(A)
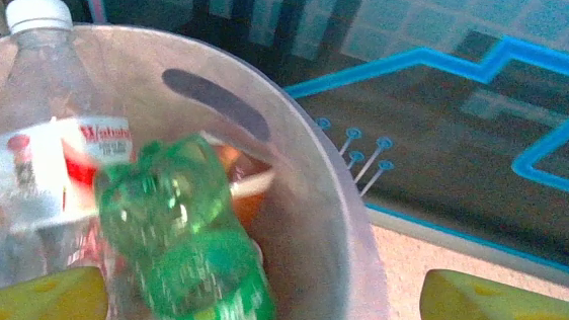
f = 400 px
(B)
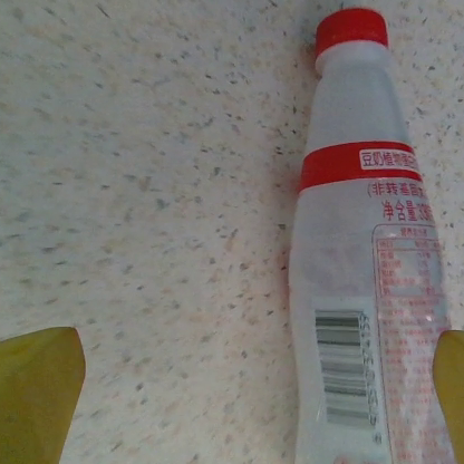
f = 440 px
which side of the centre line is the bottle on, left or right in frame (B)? Right.
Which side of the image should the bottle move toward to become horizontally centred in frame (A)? Right.
